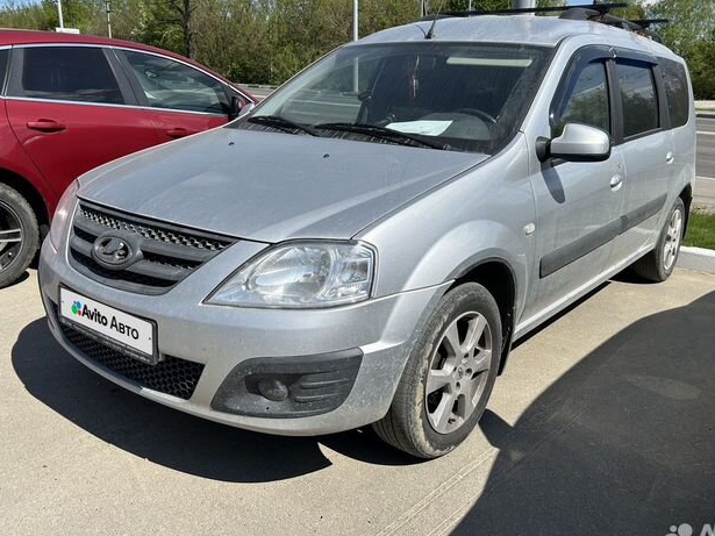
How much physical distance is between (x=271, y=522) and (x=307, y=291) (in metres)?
0.83

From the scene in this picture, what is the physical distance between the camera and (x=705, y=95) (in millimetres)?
41767

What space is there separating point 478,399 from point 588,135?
48.5 inches

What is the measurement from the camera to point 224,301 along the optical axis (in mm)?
2221

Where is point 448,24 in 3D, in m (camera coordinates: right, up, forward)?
(0.51, 1.38, 3.78)

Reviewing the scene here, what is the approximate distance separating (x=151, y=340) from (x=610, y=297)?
354cm

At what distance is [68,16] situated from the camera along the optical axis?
6447cm

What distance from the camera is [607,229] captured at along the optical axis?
3695 mm

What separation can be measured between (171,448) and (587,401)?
1.96m

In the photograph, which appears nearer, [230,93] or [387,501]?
[387,501]

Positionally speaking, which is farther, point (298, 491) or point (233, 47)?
point (233, 47)

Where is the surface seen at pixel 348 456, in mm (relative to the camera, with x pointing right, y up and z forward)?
(-38, -772, 2776)

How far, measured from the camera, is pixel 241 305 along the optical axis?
2.21 meters

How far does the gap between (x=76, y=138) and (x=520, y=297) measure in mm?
3302

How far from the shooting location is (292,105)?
3.71 metres

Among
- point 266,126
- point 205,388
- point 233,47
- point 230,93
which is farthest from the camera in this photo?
point 233,47

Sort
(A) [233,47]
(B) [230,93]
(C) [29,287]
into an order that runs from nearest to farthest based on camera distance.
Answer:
(C) [29,287], (B) [230,93], (A) [233,47]

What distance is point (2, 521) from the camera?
2.32 m

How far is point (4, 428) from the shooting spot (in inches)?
113

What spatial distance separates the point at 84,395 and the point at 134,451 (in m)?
0.56

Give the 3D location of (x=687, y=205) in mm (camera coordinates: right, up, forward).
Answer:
(2601, 495, 5249)

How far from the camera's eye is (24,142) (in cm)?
440
